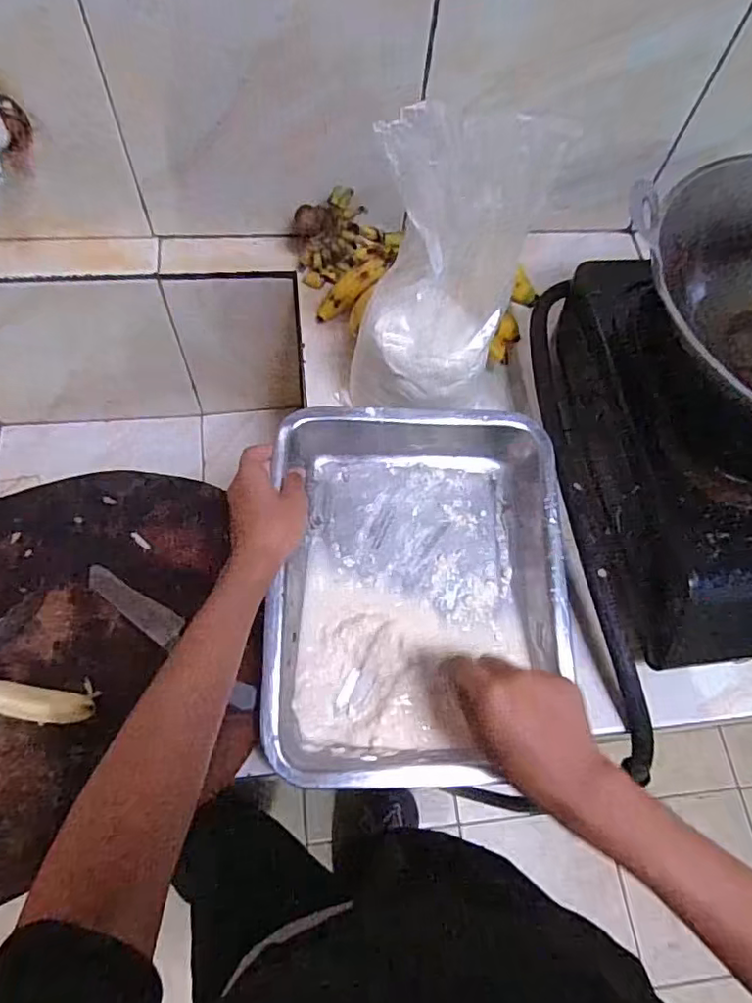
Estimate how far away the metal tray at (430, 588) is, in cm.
48.8
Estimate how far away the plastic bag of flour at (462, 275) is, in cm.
47.0
